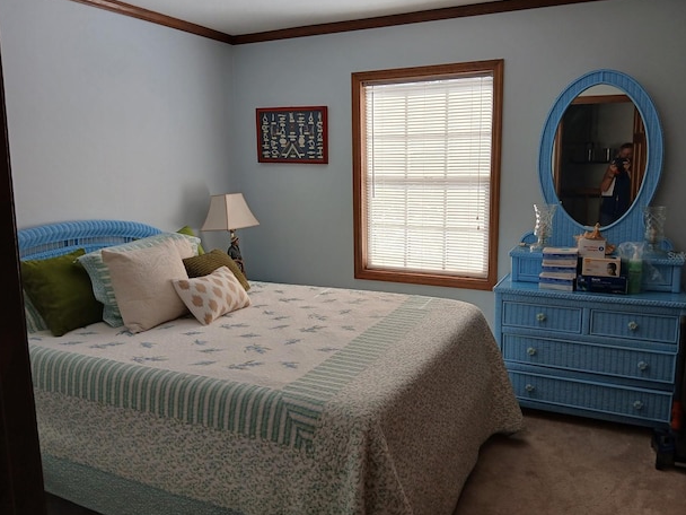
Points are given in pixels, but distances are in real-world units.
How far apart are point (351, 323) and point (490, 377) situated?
0.75m

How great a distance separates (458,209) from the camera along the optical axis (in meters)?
3.91

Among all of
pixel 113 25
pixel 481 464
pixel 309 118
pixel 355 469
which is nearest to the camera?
pixel 355 469

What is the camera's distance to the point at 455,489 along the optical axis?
2.34 meters

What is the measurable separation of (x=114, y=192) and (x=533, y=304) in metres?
2.57

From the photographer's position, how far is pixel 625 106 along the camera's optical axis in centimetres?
327

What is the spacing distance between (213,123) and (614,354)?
10.2 ft

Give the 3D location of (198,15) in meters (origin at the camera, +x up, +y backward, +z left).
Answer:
(1.57, -3.73, 0.94)

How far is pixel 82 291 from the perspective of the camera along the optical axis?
2866 millimetres

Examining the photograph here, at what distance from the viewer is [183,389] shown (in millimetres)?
2112

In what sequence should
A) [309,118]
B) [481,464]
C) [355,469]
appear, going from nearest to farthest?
[355,469] → [481,464] → [309,118]

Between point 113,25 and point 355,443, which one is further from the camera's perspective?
point 113,25

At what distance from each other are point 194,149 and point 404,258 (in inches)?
66.8

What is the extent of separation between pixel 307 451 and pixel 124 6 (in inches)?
114

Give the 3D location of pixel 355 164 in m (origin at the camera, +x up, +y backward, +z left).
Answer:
(0.67, -4.12, -0.09)

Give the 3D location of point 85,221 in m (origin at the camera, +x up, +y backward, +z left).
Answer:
(0.20, -3.31, 1.48)

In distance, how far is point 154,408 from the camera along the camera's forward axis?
2.14 metres

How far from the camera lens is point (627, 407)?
3067 mm

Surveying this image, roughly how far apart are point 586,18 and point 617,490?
255 cm

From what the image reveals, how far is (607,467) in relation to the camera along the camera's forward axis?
275 centimetres

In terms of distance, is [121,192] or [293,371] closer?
[293,371]

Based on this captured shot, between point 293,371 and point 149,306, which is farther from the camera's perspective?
point 149,306

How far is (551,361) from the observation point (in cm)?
322
